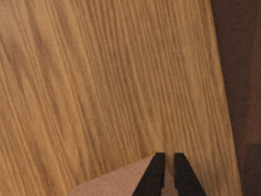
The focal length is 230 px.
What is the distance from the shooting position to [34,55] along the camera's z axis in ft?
0.617

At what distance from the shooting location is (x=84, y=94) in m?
0.185

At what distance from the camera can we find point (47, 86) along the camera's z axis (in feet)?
0.623

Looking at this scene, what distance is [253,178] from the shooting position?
0.170 meters

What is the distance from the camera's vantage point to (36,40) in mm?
186

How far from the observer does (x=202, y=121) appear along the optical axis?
17.0 cm

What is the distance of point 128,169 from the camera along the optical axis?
6.91 inches

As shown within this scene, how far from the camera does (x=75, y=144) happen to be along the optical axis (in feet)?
0.634
